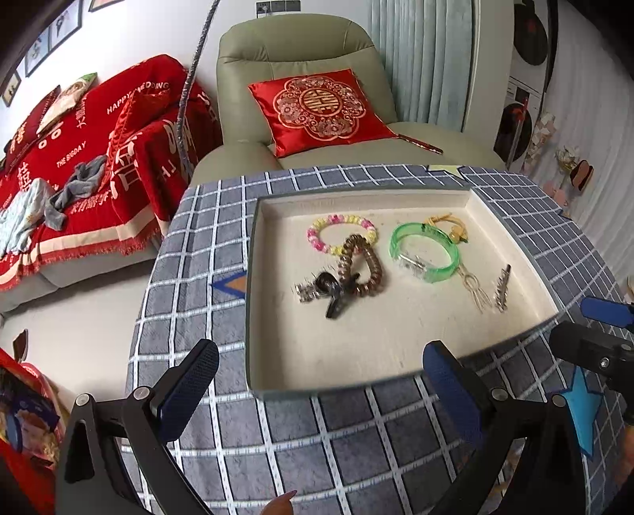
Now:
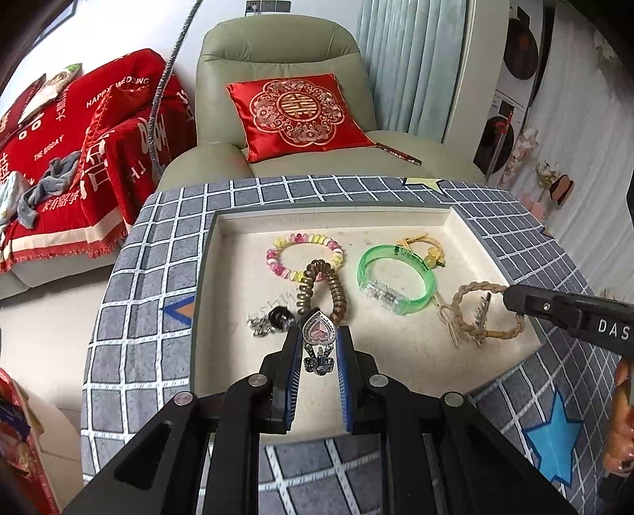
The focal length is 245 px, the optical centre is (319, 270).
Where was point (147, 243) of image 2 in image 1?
[191, 229]
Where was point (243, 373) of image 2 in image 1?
[291, 335]
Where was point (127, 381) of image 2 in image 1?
[176, 351]
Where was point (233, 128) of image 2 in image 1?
[259, 126]
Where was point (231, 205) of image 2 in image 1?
[269, 193]
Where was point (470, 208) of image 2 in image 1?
[490, 191]
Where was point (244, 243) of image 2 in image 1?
[285, 225]
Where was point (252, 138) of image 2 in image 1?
[278, 134]
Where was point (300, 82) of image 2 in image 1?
[319, 79]
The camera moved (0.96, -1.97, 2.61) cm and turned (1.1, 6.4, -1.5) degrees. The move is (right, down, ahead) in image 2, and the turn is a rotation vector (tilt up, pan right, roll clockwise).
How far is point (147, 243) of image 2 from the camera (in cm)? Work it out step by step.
Match in image 1: (191, 229)
Lens distortion: too large to triangulate
Depth by eye ≈ 24.0 cm
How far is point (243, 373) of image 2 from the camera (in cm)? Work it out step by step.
Match in image 1: (291, 335)
Lens distortion: too large to triangulate
Depth by eye ≈ 15.7 cm
